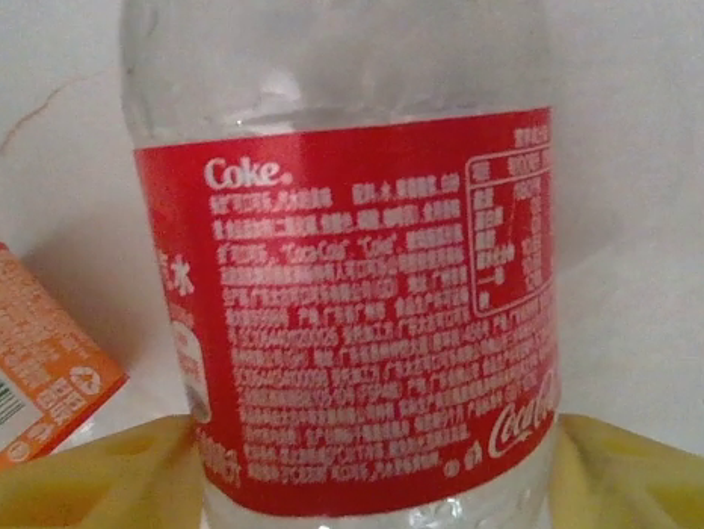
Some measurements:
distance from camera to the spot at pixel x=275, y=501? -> 8.2 centimeters
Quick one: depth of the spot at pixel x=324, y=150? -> 7.0 centimeters
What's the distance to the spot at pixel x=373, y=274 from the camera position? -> 7.2 centimeters
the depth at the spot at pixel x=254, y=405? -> 7.9 centimeters
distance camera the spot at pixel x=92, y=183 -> 13.8 centimeters
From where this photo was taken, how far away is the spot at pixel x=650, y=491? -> 6.9 centimeters
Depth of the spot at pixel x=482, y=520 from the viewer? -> 8.6 centimeters
